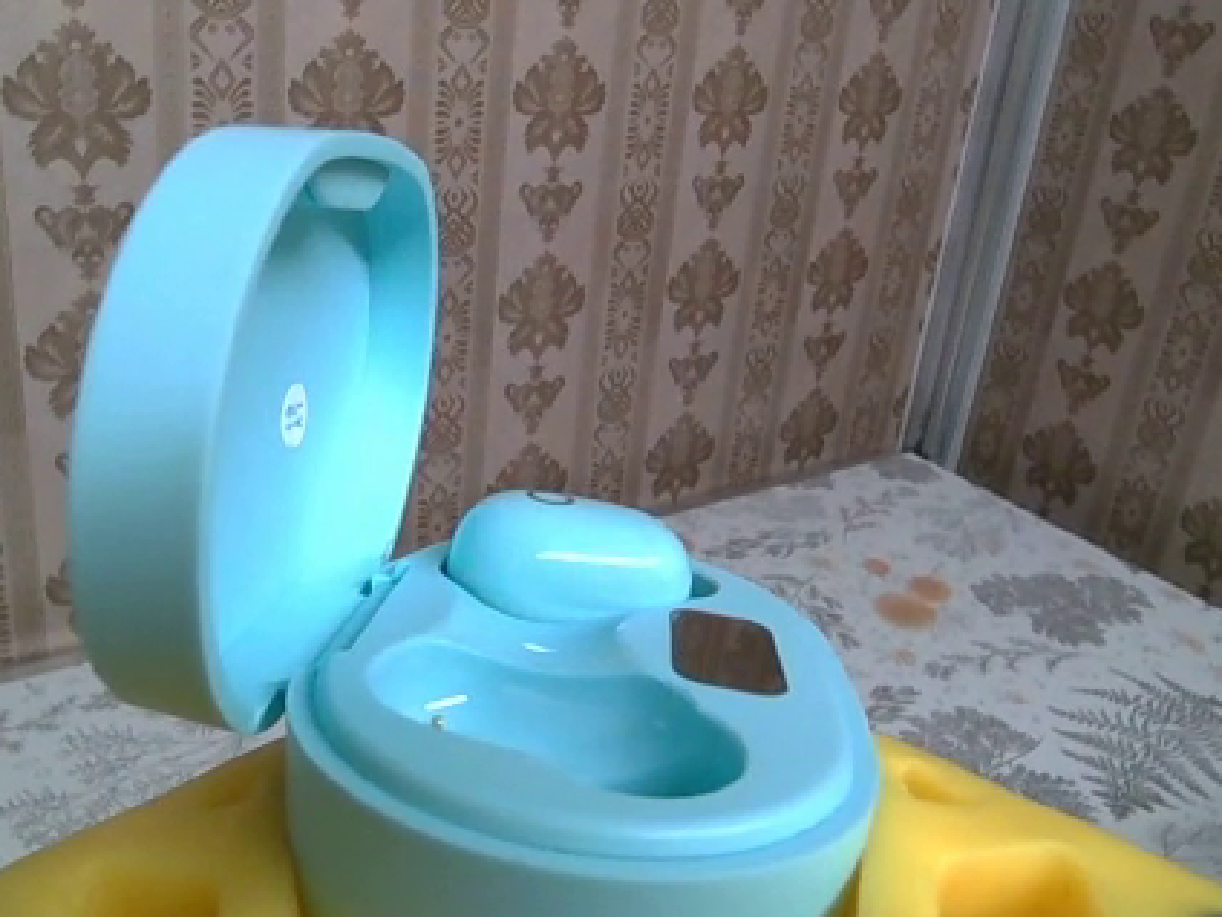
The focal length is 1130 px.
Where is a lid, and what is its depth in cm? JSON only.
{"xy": [252, 387], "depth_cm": 8.5}
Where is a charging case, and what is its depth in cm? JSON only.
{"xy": [580, 829], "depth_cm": 5.8}
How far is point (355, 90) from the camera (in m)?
0.623
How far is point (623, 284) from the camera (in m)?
0.782
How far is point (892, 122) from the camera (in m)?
0.872
